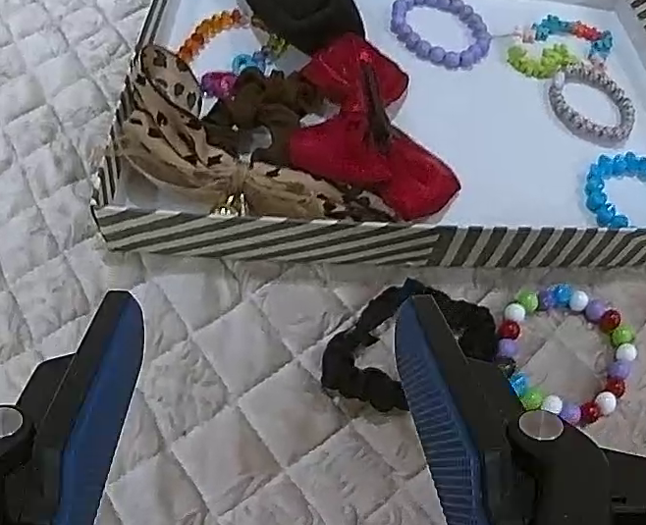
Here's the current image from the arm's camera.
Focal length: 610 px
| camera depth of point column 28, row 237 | 27.0 cm |
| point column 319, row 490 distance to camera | 22.0 cm |
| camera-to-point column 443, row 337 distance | 10.7 cm |
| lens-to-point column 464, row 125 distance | 32.1 cm |
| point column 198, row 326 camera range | 25.4 cm |
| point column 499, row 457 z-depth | 7.9 cm |
